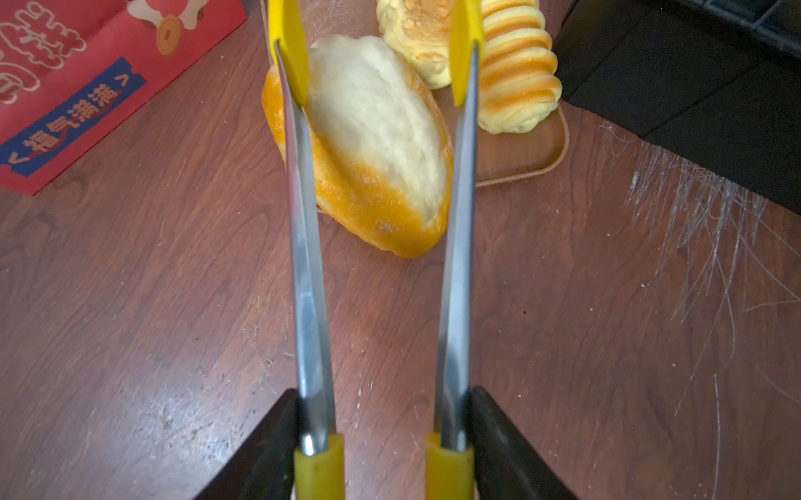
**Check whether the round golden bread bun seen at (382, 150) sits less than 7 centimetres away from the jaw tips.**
no

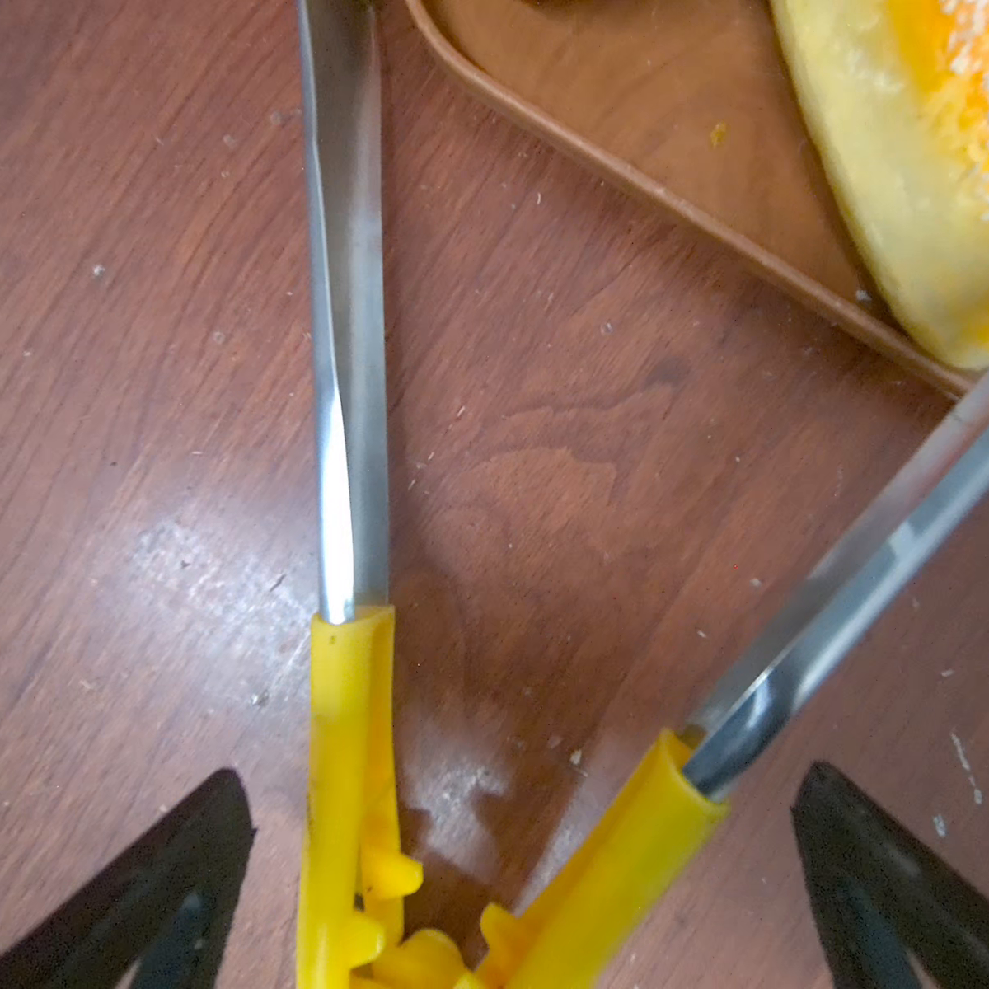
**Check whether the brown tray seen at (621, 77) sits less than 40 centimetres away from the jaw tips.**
yes

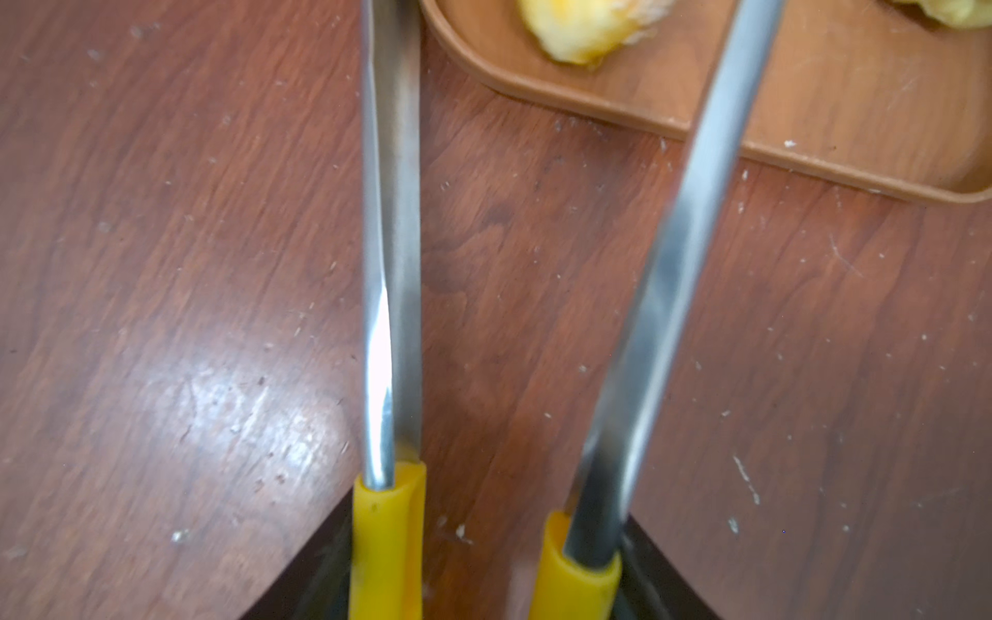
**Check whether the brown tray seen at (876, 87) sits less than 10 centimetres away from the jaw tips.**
no

